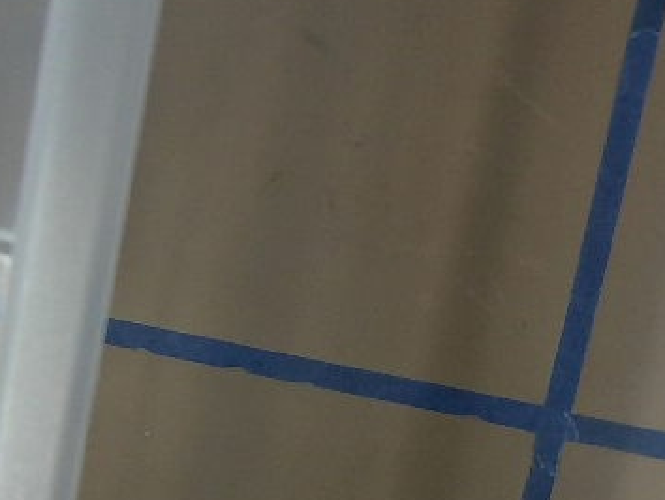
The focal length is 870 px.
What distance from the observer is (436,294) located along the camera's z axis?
308 mm

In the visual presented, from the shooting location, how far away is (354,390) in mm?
314

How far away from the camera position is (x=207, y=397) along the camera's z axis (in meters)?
0.318

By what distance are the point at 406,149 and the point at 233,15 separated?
7.5 centimetres

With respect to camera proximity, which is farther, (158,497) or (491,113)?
(158,497)

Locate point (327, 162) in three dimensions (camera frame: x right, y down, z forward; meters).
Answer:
(-0.002, -0.030, 0.307)

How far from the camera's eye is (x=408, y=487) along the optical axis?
316 mm

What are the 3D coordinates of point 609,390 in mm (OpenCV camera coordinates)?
(98, 49, 307)

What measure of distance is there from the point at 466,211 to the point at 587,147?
0.149ft

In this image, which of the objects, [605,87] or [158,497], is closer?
[605,87]

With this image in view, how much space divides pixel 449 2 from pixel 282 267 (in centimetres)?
10.7

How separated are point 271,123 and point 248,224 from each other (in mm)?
36

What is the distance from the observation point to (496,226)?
305 millimetres

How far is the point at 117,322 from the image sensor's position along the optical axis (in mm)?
318

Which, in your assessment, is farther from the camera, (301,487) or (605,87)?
(301,487)

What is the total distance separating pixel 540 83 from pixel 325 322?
11.0 cm

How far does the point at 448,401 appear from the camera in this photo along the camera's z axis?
312 millimetres

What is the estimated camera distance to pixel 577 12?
29.6 cm

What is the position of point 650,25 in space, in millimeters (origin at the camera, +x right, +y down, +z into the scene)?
(105, -74, 295)

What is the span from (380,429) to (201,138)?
0.400ft

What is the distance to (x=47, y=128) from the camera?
312 mm
